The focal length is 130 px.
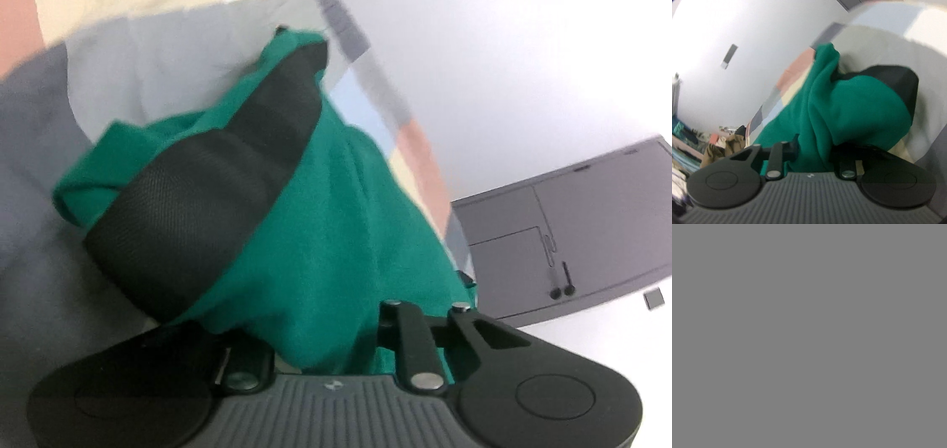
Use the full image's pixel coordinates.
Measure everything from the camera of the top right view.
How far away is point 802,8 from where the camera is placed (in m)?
1.206

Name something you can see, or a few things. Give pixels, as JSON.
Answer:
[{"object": "garment", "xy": [852, 107]}]

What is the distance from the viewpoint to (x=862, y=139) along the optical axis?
86 mm

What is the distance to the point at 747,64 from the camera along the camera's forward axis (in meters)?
1.404

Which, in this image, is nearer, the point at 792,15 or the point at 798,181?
the point at 798,181

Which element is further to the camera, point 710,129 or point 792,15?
point 710,129

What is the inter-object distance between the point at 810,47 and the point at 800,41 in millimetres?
1023

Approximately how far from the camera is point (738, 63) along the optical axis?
53.44 inches

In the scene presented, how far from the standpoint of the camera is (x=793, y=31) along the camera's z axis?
1.343 meters

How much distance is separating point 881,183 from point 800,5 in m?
1.682

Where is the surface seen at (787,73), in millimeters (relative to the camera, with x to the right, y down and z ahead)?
(-113, -152, 607)

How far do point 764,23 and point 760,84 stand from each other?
793mm

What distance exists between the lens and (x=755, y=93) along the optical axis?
1.632m

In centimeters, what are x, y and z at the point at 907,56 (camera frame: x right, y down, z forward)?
(18.0, -8.8, 16.7)

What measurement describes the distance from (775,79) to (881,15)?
1.500m

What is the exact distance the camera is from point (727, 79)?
4.645 feet

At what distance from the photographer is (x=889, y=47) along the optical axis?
21.3 centimetres

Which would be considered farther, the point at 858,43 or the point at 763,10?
the point at 763,10
